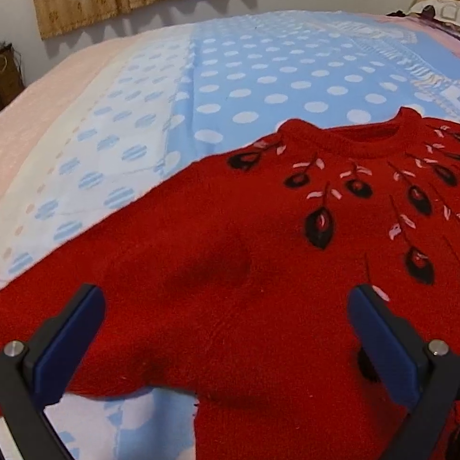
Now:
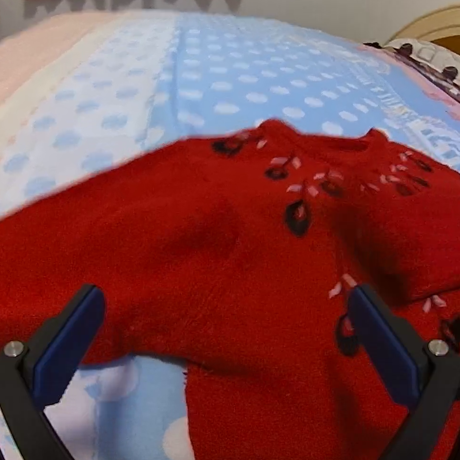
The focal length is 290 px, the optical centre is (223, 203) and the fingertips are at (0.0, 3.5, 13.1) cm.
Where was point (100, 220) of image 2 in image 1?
[121, 256]
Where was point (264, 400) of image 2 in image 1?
[271, 424]
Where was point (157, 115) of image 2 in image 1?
[174, 140]
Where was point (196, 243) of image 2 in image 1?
[209, 270]
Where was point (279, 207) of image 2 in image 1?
[298, 218]
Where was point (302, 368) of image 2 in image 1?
[313, 388]
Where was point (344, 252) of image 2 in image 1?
[372, 259]
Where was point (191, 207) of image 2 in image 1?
[207, 231]
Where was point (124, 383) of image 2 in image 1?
[140, 413]
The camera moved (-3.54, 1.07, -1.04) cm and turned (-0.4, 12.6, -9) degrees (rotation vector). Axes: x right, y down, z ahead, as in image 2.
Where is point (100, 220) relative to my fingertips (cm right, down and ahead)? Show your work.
Same point in image 1: (121, 256)
Lens distortion: small
With the camera's turn undone = (121, 256) rotated by (0.4, -12.6, 9) degrees = (34, 236)
Disparity in x = 34 - 100 = -66 px
Pixels from centre = 34 - 223 = -189 px
Depth = (focal length * move right - pixels from centre * move ahead) / disparity = (290 * (-3.54) - (-189) * (-1.04)) / (-66) = (-1026.6 - 196.56) / (-66) = -1223.16 / (-66) = 18.5 cm
Right of the camera ≈ -8.4 cm
Down from the camera ≈ 1.2 cm
Offset = (right, down, depth) - fingertips = (-8.4, 1.2, 18.5) - (0.0, 3.5, 13.1) = (-8.4, -2.3, 5.4) cm
Between the fingers? no
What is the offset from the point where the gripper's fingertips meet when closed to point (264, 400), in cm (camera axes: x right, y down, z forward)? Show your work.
Same point in image 1: (271, 424)
Lens distortion: significant, but it mostly cancels in the depth
With the camera's turn undone = (271, 424) rotated by (0.4, -12.6, 9) degrees = (172, 421)
Disparity in x = 172 - 264 = -92 px
Pixels from centre = 172 - 223 = -51 px
Depth = (focal length * move right - pixels from centre * move ahead) / disparity = (290 * (-3.54) - (-51) * (-1.04)) / (-92) = (-1026.6 - 53.04) / (-92) = -1079.64 / (-92) = 11.7 cm
Right of the camera ≈ 2.0 cm
Down from the camera ≈ 9.5 cm
Offset = (right, down, depth) - fingertips = (2.0, 9.5, 11.7) - (0.0, 3.5, 13.1) = (2.0, 6.0, -1.4) cm
Between the fingers? no
